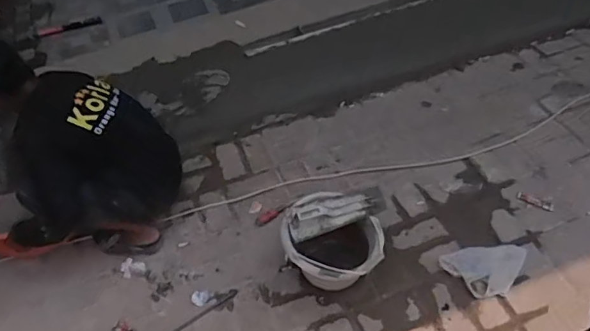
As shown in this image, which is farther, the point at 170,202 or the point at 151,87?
the point at 151,87

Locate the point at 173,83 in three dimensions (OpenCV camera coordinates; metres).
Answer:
(-0.532, -0.359, 2.246)

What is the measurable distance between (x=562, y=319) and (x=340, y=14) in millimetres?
1607

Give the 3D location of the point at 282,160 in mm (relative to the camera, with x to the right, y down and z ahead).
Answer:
(-50, -22, 2069)

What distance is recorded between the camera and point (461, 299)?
1.509 meters

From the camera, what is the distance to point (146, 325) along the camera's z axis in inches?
62.42

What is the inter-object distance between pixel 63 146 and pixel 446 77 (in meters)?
1.455

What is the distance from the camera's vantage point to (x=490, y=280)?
1524mm

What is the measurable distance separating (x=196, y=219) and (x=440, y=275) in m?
0.860

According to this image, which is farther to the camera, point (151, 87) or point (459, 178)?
point (151, 87)

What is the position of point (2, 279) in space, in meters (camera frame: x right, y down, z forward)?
(-0.972, 0.379, 1.721)

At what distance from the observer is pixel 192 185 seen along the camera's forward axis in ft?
6.445

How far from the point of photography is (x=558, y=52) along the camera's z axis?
6.845 ft

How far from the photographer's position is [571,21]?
2505 mm

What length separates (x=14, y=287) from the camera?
1709 millimetres

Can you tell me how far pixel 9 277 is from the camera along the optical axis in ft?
5.681

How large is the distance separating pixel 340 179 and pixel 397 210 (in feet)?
0.785

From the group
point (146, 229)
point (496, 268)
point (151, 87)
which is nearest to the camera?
point (496, 268)

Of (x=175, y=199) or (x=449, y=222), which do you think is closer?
(x=449, y=222)

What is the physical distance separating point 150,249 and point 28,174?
0.463 meters

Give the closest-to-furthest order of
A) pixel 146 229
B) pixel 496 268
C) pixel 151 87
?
pixel 496 268
pixel 146 229
pixel 151 87

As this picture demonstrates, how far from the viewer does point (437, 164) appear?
1866 millimetres

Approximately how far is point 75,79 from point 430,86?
1320mm
